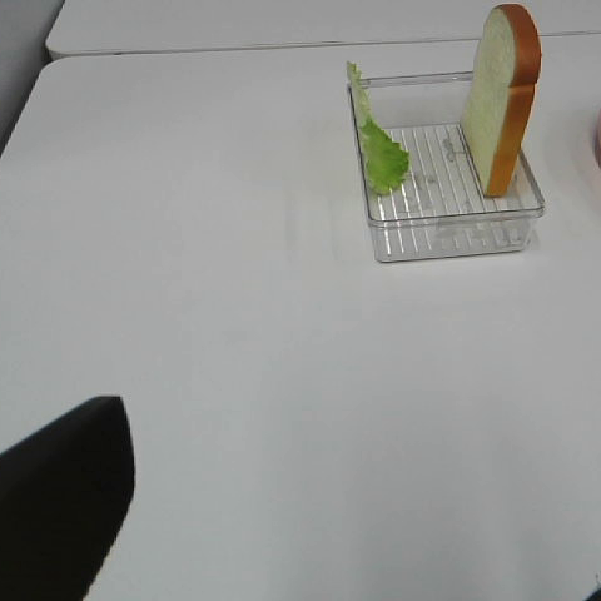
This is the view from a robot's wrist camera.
The separation between the fingertips and the lettuce measures 417 millimeters.
